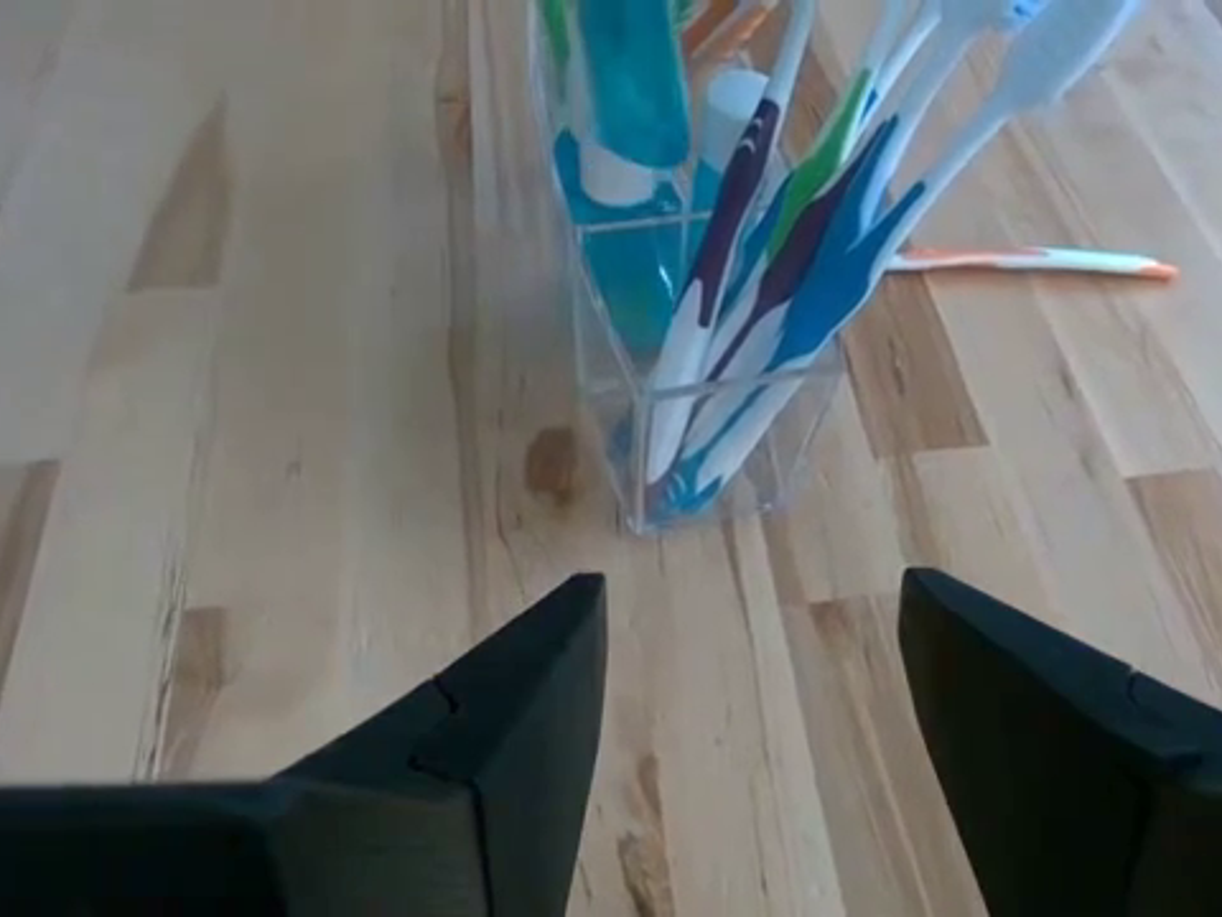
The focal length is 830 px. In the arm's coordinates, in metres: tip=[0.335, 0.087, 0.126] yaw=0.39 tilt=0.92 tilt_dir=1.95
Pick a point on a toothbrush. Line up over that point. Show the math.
Toothbrush: pixel (675, 373)
Going straight down, the gripper lands at: (720, 791)
Gap right in the image ≈ -0.013 m
Gap up in the image ≈ 0.094 m
Image right, in the arm's axes = (cos(yaw), sin(yaw)) = (cos(0.39), sin(0.39)) = (0.925, 0.380)
Image up, in the arm's axes = (-sin(yaw), cos(yaw)) = (-0.380, 0.925)
Move = gap right × image right + gap up × image up = -0.013 × (0.925, 0.380) + 0.094 × (-0.380, 0.925) = (-0.048, 0.082) m
New position = tip + move = (0.335, 0.087) + (-0.048, 0.082) = (0.287, 0.169) m
Length of the move = √((-0.048)² + 0.082²) = 0.095 m
Lined up before the move (within 0.02 m)? 0.095 ≥ 0.02, so no
